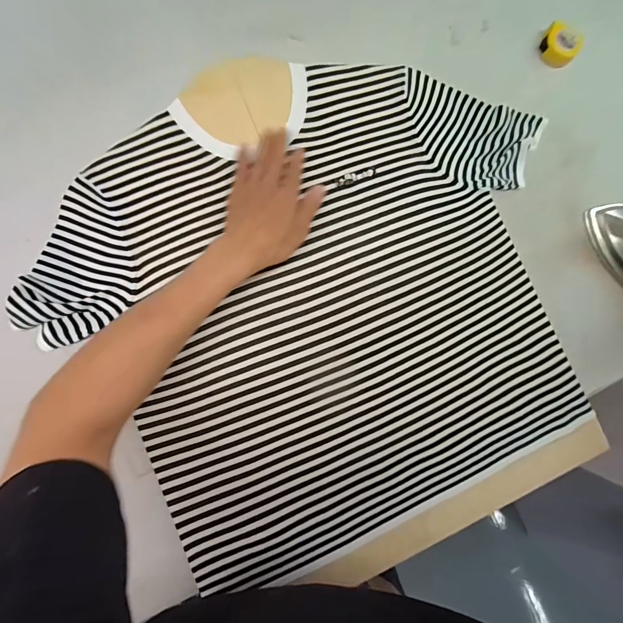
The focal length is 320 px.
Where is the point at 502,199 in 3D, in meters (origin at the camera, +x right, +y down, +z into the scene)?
(0.269, -0.158, 0.455)

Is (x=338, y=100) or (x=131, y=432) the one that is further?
(x=338, y=100)

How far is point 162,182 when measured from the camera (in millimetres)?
419

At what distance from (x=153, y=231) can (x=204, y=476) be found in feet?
1.042

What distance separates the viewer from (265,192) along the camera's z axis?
1.188ft

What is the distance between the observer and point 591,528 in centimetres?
69.0

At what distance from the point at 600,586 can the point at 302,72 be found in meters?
1.144

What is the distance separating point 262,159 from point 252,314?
0.616 feet

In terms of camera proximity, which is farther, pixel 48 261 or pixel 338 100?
pixel 338 100

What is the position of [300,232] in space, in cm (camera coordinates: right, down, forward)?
(-1.3, -9.2, 37.5)

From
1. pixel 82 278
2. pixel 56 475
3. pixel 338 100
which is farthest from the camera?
pixel 338 100

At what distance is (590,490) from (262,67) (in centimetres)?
99.1

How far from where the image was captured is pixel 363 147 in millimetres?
441

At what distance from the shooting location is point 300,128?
0.430m

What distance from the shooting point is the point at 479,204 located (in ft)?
1.477

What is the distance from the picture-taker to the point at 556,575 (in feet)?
2.564

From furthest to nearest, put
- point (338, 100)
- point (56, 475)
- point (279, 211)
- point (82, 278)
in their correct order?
1. point (338, 100)
2. point (82, 278)
3. point (279, 211)
4. point (56, 475)

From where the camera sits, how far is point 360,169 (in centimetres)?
43.4

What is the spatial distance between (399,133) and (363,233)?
15.0 cm

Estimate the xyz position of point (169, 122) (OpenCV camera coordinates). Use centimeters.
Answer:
(-18.3, -24.3, 41.6)

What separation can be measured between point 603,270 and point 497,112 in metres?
0.276

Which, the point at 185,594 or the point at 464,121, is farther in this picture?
the point at 464,121

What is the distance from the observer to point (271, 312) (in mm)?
422
